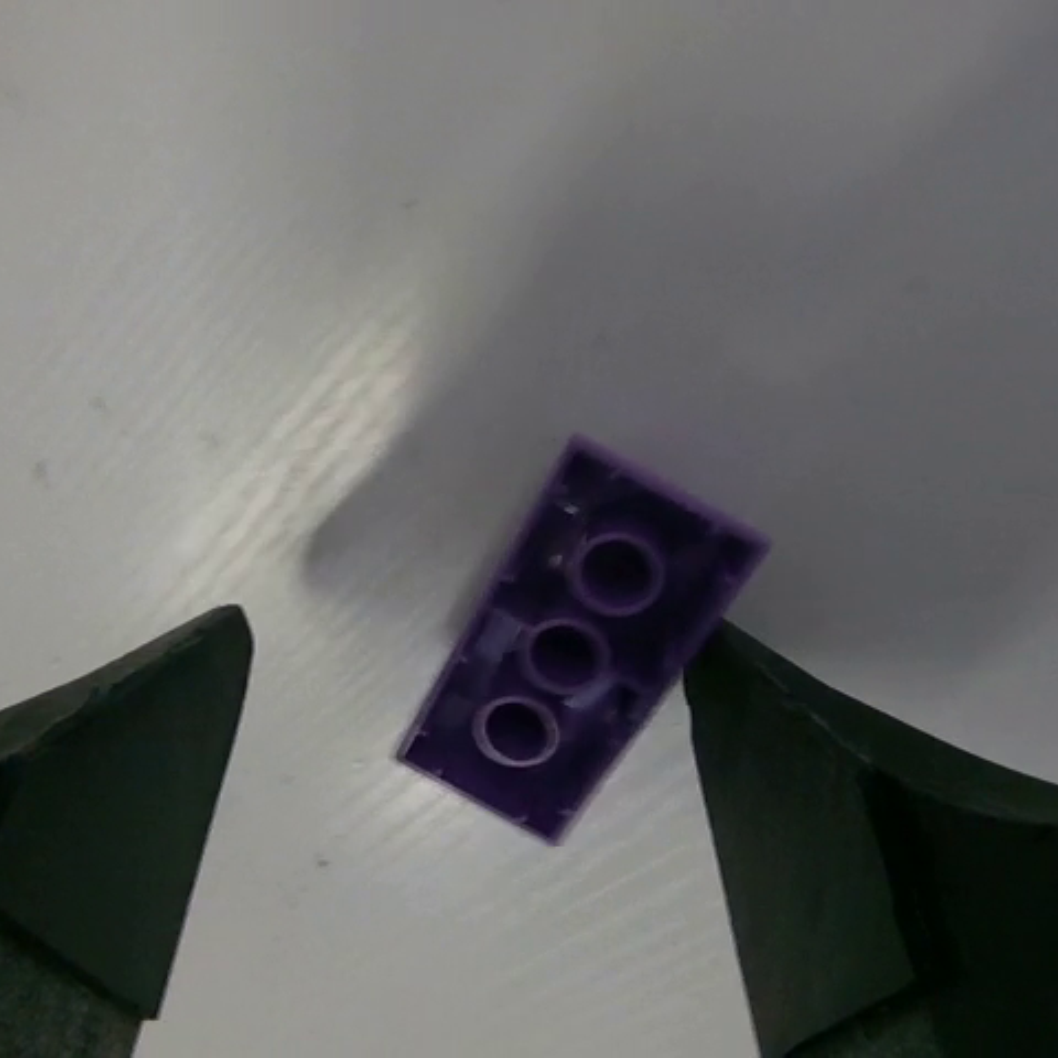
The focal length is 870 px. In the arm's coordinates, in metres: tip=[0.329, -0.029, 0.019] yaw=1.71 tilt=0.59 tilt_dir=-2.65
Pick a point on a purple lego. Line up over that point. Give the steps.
Purple lego: at (583, 635)
Going straight down, the gripper lands at: (465, 628)
Offset right in the image ≈ 0.022 m
Offset up in the image ≈ 0.005 m
Image right, in the arm's axes = (cos(yaw), sin(yaw)) = (cos(1.71), sin(1.71)) = (-0.139, 0.990)
Image up, in the arm's axes = (-sin(yaw), cos(yaw)) = (-0.990, -0.139)
Move = offset right × image right + offset up × image up = 0.022 × (-0.139, 0.990) + 0.005 × (-0.990, -0.139) = (-0.008, 0.021) m
New position = tip + move = (0.329, -0.029) + (-0.008, 0.021) = (0.321, -0.008) m
Length of the move = √((-0.008)² + 0.021²) = 0.022 m
Lined up to begin with (within 0.02 m)? 0.022 ≥ 0.02, so no
